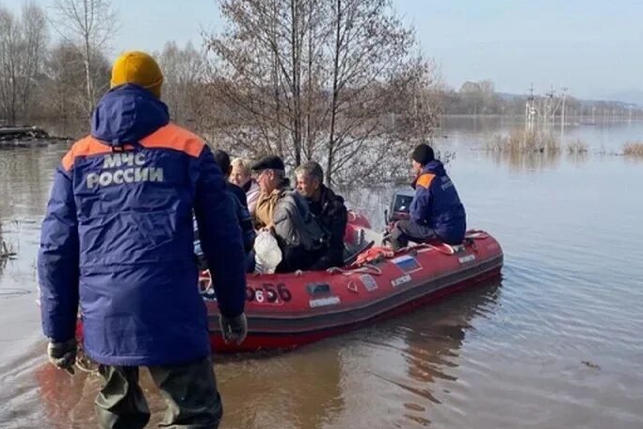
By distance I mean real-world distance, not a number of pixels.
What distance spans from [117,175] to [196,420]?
100cm

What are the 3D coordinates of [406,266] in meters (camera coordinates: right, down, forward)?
(0.86, 0.52, 7.41)

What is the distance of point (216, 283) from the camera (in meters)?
2.99

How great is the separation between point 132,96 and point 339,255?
181 inches

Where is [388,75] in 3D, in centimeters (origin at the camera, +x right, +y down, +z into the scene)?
(125, -259, 1358)

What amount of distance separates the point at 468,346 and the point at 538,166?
20.1 metres

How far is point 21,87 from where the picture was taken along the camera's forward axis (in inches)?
2119

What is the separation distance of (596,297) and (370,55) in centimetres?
706

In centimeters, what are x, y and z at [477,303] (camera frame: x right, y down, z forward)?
(167, 94, 782)

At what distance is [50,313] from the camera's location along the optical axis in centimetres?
300

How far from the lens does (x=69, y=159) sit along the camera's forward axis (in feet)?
9.54

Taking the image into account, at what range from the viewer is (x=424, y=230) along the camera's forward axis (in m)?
8.40

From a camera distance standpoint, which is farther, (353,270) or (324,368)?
(353,270)

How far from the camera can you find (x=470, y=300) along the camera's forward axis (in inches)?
313

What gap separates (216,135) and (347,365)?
8077 millimetres

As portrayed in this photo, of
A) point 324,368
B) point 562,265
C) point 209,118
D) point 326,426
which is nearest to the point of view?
point 326,426

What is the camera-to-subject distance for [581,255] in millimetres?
10190

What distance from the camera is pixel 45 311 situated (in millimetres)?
3009

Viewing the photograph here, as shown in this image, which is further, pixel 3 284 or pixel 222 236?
pixel 3 284

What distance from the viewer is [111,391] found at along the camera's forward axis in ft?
9.94

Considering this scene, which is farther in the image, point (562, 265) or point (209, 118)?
point (209, 118)

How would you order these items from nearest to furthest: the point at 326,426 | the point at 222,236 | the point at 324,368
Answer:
the point at 222,236, the point at 326,426, the point at 324,368

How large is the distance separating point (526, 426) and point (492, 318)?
2.67 metres
